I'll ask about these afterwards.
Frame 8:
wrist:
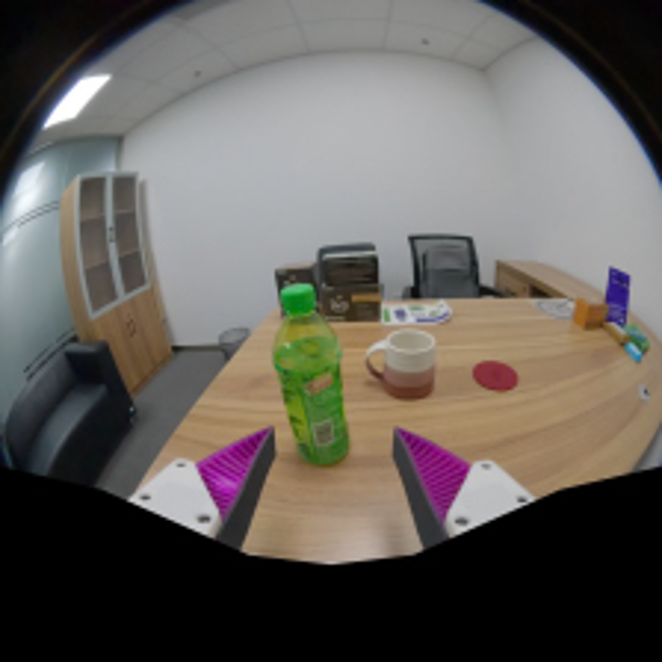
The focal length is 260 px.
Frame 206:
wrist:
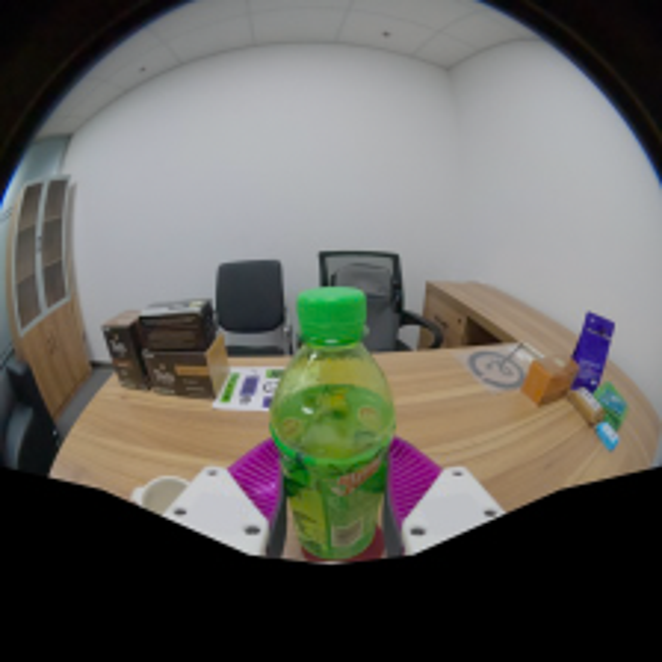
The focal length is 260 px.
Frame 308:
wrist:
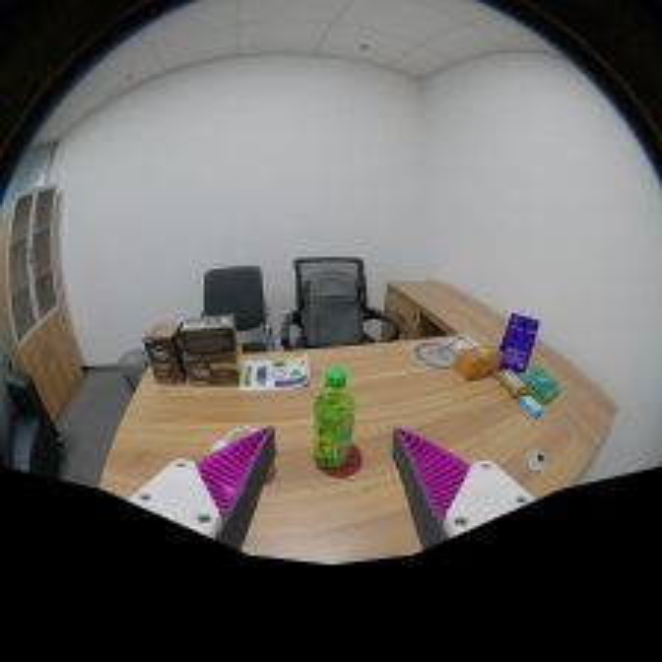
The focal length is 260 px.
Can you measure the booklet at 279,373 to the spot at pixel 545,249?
About 126 cm.
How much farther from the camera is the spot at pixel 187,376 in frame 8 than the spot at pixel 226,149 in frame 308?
62 cm.
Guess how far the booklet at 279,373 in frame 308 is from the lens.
About 68 cm.
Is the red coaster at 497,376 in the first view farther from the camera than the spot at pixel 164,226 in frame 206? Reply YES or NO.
NO.
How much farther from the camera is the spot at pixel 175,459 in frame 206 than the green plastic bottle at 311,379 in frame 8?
7 cm.
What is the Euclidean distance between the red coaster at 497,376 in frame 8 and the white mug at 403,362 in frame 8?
About 19 cm.
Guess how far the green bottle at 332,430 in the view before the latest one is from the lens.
About 9 cm.
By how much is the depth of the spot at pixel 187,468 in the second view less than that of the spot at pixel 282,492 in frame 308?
10 cm.
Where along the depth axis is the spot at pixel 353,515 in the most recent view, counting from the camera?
About 33 cm.
